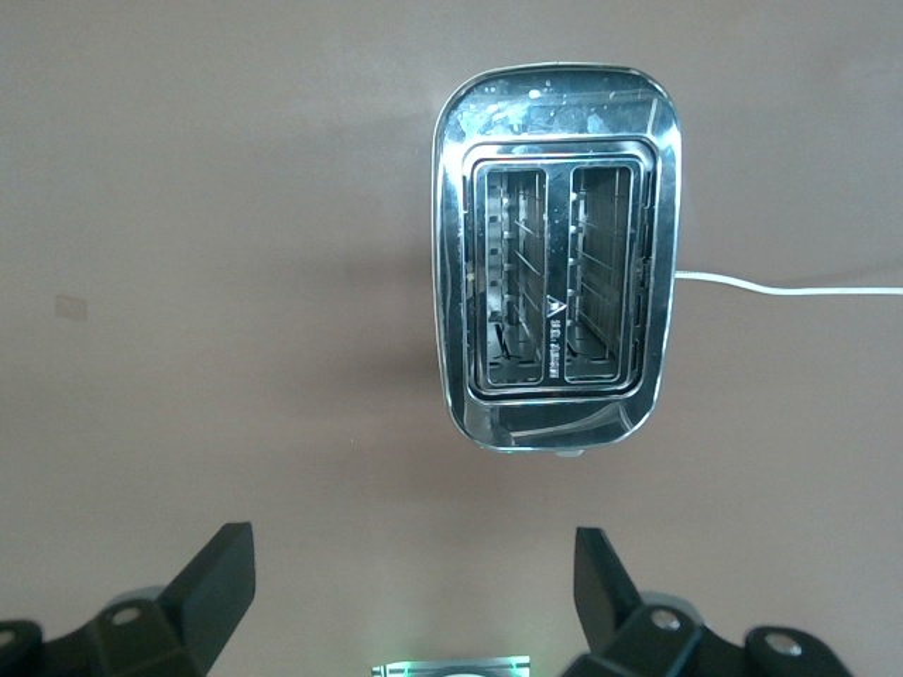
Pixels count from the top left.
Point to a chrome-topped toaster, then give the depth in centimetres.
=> (559, 253), 34.4 cm
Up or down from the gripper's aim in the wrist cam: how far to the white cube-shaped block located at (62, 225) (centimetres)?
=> white cube-shaped block not visible
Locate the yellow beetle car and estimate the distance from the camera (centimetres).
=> not in frame
